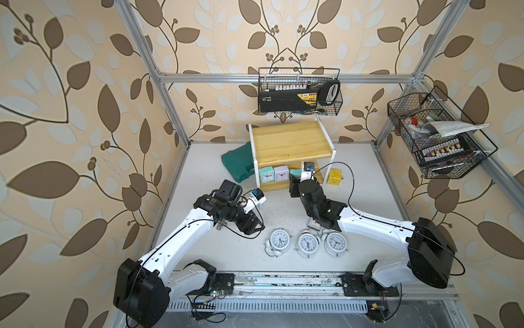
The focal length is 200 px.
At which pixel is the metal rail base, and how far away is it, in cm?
(304, 292), 74.4 cm
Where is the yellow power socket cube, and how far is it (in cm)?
(335, 177), 100.2 cm
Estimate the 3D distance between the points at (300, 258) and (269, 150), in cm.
45.8
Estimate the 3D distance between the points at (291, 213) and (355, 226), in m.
0.422
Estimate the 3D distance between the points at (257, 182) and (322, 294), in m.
0.481
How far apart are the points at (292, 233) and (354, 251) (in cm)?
25.8
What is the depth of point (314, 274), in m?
0.783
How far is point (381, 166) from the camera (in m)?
1.136
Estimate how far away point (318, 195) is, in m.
0.596
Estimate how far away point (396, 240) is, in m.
0.463
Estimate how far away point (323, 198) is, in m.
0.623
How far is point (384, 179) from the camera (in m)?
1.070
